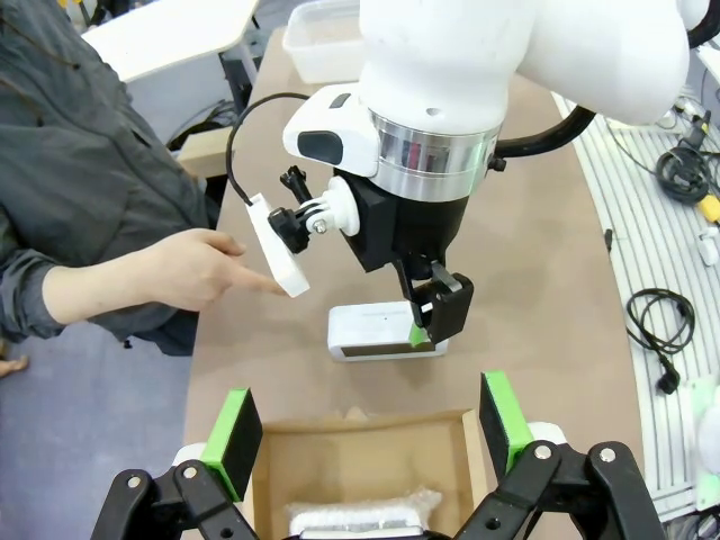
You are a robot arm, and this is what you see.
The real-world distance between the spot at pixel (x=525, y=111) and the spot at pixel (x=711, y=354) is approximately 23 in.
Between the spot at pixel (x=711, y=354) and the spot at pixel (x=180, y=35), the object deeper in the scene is the spot at pixel (x=180, y=35).
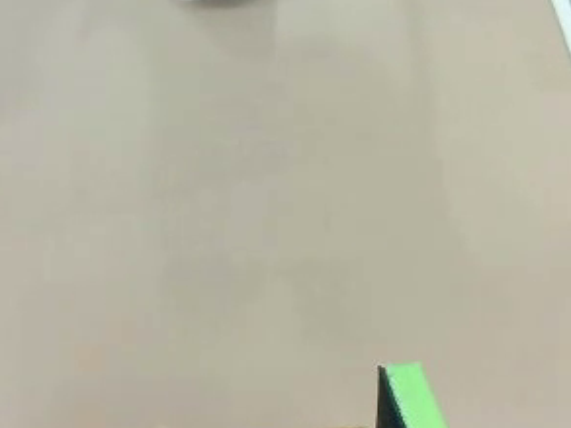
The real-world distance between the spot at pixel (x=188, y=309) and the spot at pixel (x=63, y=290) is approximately 4 in.
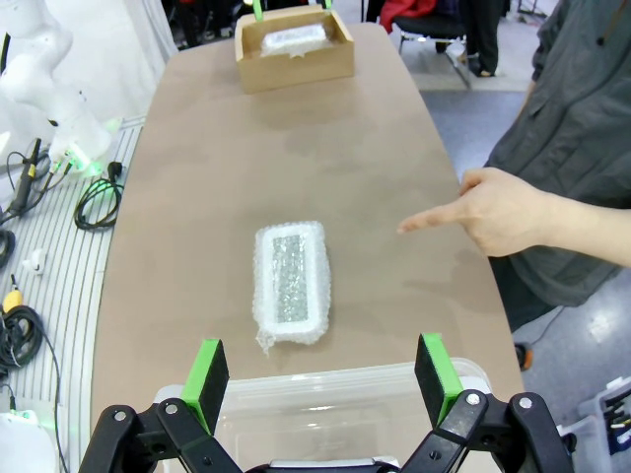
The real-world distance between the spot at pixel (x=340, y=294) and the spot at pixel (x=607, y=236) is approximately 14 in.
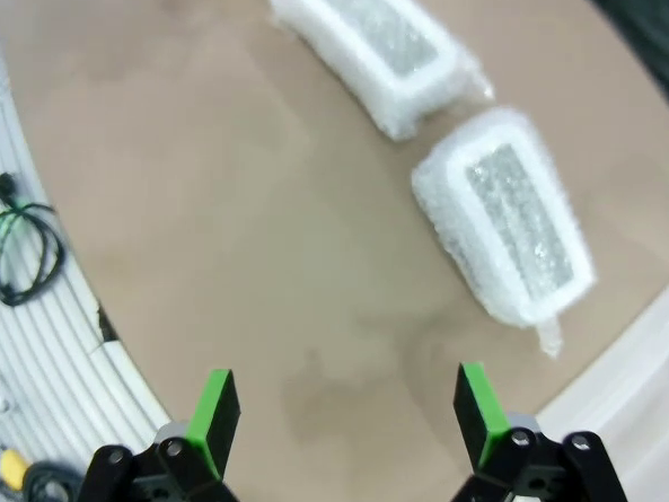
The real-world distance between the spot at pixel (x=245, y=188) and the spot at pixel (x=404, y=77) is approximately 6 in.
